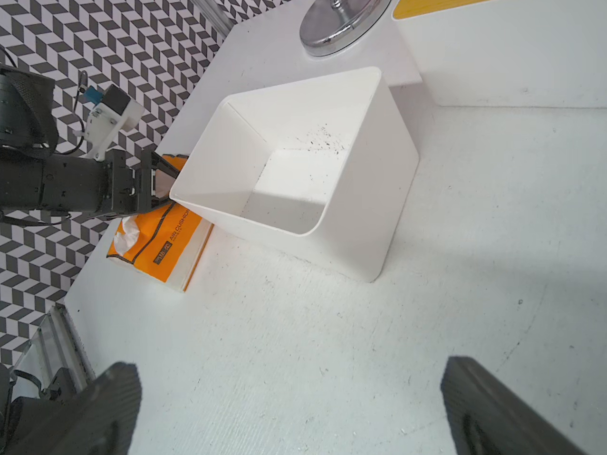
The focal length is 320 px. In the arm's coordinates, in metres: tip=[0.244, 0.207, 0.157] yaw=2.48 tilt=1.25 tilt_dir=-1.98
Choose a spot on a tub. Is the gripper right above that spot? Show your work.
Tub: pixel (359, 236)
Where the gripper would land: (421, 424)
Offset right in the image ≈ 0.001 m
Offset up in the image ≈ 0.097 m
Image right, in the arm's axes = (cos(yaw), sin(yaw)) = (cos(2.48), sin(2.48)) = (-0.789, 0.614)
Image up, in the arm's axes = (-sin(yaw), cos(yaw)) = (-0.614, -0.789)
Move = offset right · image right + offset up · image up = 0.001 · (-0.789, 0.614) + 0.097 · (-0.614, -0.789) = (-0.060, -0.076) m
Target = tip + move = (0.244, 0.207) + (-0.060, -0.076) = (0.184, 0.131) m
Distance to move = √((-0.060)² + (-0.076)²) = 0.097 m
Lined up (within 0.02 m)? 0.097 ≥ 0.02, so no
